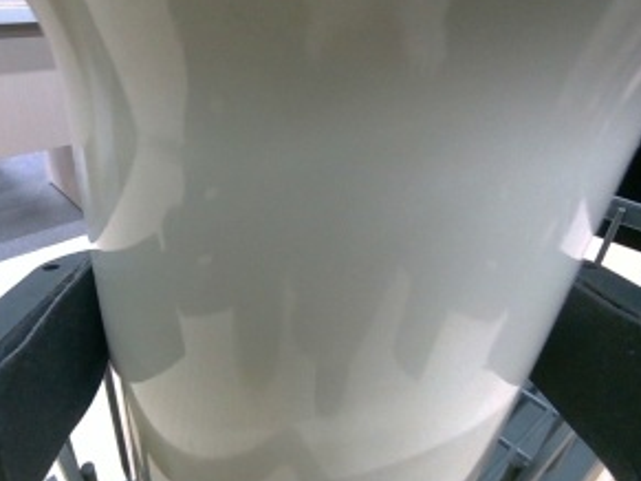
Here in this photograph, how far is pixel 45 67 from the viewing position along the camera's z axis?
122.1 cm

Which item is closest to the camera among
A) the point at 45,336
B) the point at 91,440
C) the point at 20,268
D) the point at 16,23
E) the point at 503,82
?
the point at 503,82

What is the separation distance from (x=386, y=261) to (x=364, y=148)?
0.48 inches

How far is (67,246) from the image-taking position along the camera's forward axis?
1.135ft

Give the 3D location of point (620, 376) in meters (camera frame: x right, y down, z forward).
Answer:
(0.044, 0.020, 0.076)

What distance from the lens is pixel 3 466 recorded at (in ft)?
0.197

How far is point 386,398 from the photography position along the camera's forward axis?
0.060m

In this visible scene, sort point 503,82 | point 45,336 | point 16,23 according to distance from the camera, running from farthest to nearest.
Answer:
point 16,23
point 45,336
point 503,82

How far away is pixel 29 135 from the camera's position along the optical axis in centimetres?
127.7

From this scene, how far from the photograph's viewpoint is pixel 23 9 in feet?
3.602

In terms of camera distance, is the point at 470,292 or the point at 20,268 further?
the point at 20,268

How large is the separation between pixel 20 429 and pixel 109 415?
0.583 ft

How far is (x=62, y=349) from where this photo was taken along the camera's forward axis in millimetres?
73

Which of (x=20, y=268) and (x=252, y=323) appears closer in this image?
(x=252, y=323)

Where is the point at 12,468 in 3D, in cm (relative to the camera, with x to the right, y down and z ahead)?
(-4.2, 3.1, 6.1)

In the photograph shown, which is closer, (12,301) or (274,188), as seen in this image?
(274,188)

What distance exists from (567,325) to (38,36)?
1444mm

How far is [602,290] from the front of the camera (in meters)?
0.081

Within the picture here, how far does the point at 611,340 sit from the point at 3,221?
1.859 metres

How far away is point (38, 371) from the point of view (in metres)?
0.067

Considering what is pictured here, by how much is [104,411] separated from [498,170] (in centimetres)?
23.1

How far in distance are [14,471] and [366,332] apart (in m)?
0.053

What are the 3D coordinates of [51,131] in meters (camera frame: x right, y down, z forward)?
(-0.785, -0.319, 1.319)
